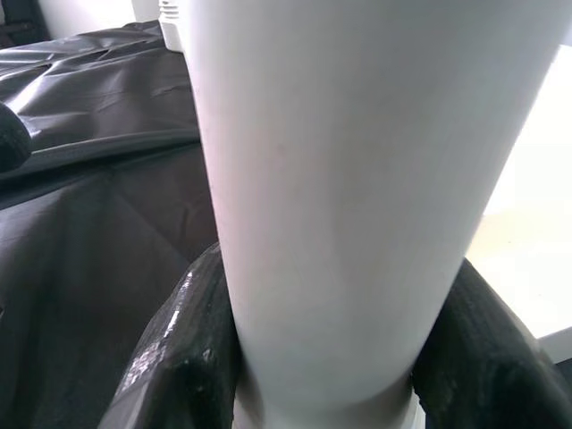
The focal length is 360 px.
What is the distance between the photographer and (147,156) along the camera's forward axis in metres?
0.254

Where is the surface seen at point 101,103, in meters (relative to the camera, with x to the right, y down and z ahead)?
(-0.168, -0.097, 0.328)

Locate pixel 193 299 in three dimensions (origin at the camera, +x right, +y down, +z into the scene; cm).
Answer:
(-1.6, 1.5, 6.2)

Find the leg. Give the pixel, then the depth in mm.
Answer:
[349,178], 48 mm

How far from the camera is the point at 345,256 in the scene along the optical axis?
50mm

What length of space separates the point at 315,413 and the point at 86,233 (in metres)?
0.185

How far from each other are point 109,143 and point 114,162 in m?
0.016

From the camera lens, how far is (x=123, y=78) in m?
0.377

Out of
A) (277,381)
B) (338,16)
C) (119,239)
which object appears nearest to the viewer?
(338,16)

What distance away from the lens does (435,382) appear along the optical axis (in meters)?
0.062

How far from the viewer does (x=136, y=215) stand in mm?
218

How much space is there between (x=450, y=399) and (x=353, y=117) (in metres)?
0.049

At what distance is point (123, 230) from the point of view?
210mm

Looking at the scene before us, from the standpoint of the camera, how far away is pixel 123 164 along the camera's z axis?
24.8 cm

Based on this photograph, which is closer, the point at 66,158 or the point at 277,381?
the point at 277,381

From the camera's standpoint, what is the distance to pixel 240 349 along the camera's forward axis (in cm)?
6.5

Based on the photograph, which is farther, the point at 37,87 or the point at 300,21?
the point at 37,87

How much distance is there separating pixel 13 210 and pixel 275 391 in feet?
0.709
